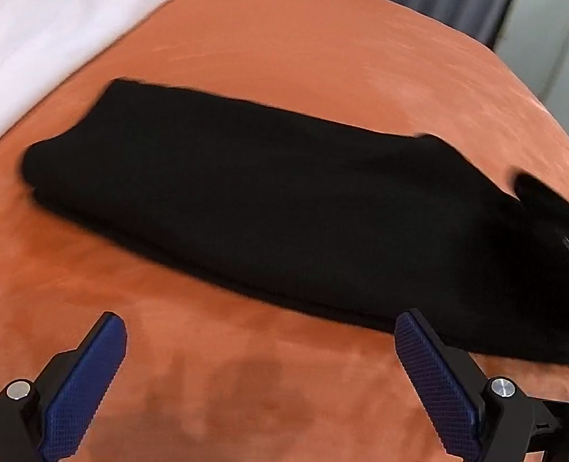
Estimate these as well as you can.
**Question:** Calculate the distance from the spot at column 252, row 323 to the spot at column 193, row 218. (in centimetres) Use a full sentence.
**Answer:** Between the spot at column 252, row 323 and the spot at column 193, row 218, the distance is 7.1 cm.

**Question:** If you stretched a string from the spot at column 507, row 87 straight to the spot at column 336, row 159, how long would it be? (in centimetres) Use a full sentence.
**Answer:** The spot at column 336, row 159 lies at a distance from the spot at column 507, row 87 of about 87.2 cm.

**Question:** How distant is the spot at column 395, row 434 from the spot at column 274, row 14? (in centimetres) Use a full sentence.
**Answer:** In the real scene, the spot at column 274, row 14 and the spot at column 395, row 434 are separated by 70.0 cm, point to point.

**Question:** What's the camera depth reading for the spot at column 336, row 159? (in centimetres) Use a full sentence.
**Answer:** The camera's distance to the spot at column 336, row 159 comes out to 27.0 cm.

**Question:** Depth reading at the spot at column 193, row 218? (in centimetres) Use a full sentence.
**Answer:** Relative to the camera, the spot at column 193, row 218 sits at a depth of 20.6 cm.

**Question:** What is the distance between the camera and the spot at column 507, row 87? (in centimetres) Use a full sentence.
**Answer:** From the lens, the spot at column 507, row 87 is about 79.9 cm away.

